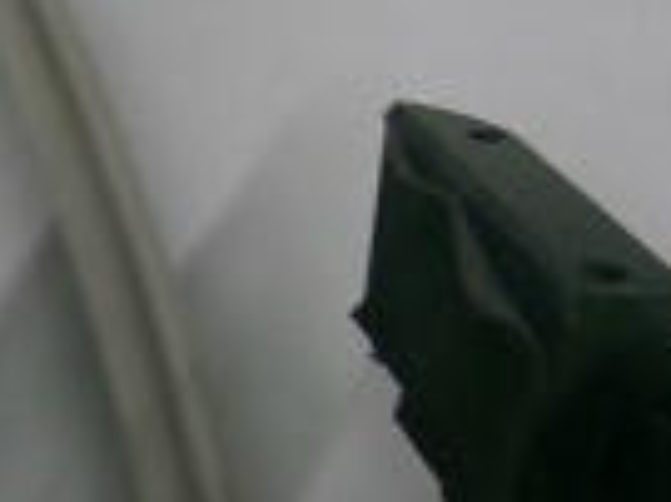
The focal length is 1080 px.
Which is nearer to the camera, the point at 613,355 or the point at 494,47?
the point at 613,355

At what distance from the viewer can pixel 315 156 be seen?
0.130 metres

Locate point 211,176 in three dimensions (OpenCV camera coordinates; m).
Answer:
(-0.015, -0.009, 0.126)

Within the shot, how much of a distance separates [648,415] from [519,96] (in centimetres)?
6.5

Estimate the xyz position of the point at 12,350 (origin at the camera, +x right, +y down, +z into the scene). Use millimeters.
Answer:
(-35, 11, 114)

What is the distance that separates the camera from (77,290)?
11.8 centimetres

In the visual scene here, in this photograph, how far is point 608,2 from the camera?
5.75 inches

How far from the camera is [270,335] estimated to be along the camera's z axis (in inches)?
4.79

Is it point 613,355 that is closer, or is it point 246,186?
point 613,355

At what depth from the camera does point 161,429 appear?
0.378ft

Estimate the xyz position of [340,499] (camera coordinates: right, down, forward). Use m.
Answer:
(0.000, 0.026, 0.118)

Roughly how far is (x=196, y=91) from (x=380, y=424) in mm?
44

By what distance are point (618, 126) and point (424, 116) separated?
4.7cm

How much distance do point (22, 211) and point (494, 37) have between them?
62 mm

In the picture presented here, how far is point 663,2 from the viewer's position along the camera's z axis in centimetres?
14.8

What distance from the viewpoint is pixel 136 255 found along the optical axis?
0.120m

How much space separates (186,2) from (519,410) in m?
0.073

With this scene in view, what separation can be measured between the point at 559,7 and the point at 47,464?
85 mm

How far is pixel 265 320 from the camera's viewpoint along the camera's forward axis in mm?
122

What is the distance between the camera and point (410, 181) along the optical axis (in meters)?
0.097
